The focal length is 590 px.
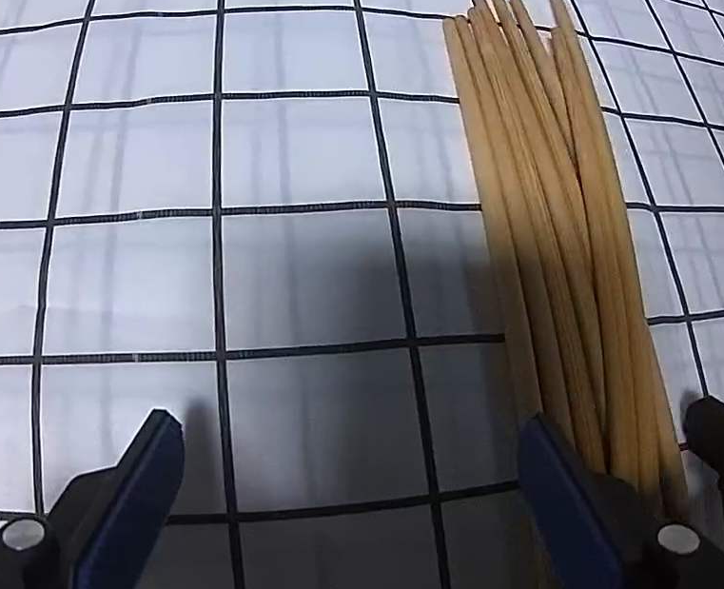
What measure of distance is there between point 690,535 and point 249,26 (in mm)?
185

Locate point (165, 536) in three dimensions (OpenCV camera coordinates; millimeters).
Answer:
(-45, 56, 121)

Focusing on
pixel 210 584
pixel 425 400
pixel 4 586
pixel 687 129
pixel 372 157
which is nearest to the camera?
pixel 4 586

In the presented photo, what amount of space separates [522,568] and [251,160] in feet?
0.431

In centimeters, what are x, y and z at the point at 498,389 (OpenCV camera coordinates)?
(3.5, 2.5, 14.7)

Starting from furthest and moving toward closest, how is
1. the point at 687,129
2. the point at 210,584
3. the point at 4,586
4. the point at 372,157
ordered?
the point at 687,129 > the point at 372,157 > the point at 210,584 > the point at 4,586

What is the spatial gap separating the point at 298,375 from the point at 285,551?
43 millimetres

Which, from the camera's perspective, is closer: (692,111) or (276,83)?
(276,83)

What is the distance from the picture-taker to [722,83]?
0.710 ft

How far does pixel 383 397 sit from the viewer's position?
0.466 feet

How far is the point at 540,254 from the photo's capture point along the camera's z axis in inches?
6.35

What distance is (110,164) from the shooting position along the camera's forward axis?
0.152 m

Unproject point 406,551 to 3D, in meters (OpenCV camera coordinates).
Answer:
(0.011, 0.061, 0.129)

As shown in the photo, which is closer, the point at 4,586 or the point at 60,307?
the point at 4,586

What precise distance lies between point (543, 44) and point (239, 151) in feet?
0.403

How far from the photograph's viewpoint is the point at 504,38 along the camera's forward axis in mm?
192

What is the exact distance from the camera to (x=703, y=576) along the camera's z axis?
6.5cm

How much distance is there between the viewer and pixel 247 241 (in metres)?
0.150

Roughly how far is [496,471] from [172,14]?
0.569ft

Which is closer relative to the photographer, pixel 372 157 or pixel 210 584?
pixel 210 584

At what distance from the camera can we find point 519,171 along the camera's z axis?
0.170 m

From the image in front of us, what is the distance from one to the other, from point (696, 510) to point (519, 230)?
0.101 meters

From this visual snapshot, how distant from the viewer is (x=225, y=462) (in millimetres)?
130
